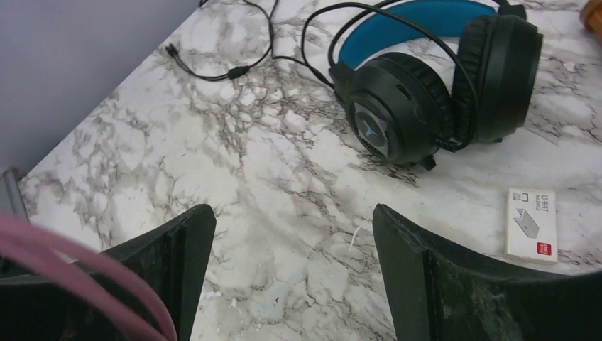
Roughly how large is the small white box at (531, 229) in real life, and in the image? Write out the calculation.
Real size: about 5.6 cm
Opposite edges: (531, 260), (532, 189)
Apparent size = sqrt((532 - 531)^2 + (260 - 189)^2) = 71 px
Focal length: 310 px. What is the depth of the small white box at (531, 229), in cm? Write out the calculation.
Distance = focal length * real size / apparent size = 310 * 5.6 / 71 = 24.5 cm
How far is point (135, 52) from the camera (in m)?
0.606
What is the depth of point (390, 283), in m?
0.121
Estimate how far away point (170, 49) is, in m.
0.560
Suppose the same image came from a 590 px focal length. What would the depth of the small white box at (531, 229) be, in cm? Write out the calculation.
Distance = focal length * real size / apparent size = 590 * 5.6 / 71 = 46.5 cm
